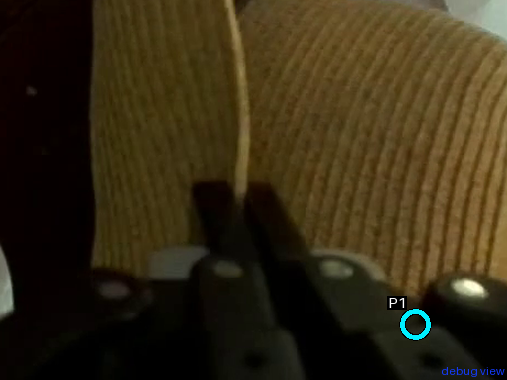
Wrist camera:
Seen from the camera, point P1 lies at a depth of 114 millimetres.
